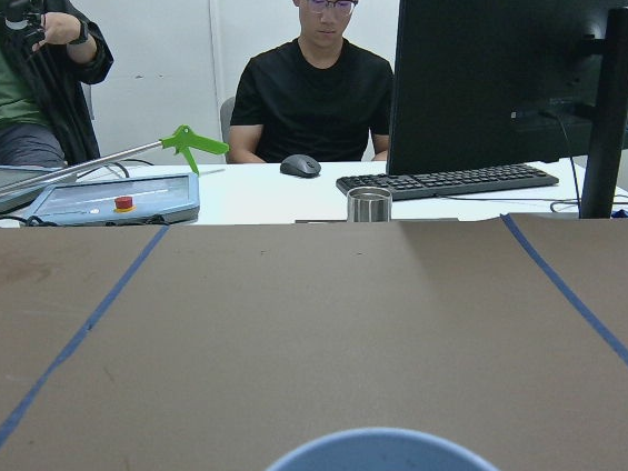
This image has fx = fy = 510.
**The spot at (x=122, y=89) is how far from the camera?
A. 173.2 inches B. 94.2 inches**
B

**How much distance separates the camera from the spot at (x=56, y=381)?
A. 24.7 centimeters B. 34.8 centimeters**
B

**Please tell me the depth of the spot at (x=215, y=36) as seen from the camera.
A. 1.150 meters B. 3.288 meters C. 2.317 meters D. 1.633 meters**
C

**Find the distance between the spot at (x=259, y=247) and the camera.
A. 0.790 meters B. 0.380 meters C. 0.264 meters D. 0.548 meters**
D

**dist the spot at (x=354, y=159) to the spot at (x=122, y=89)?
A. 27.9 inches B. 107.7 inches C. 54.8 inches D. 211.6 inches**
C

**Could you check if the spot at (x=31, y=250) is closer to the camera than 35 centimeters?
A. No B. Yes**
A

